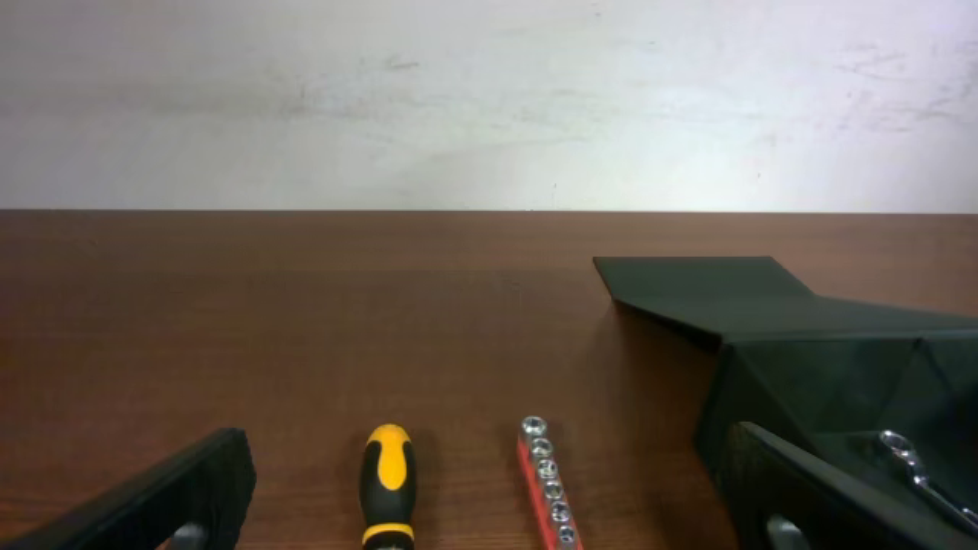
How far forward is the screwdriver, measured from the fingertips along where the gripper points? (Unit: cm) Use a full sentence.
The gripper's remaining advance to be level with the screwdriver is 11.0 cm.

So is the screwdriver left of the fingers, or right of them? Use a full sentence.
Horizontally, the screwdriver is offset from the gripper to the left.

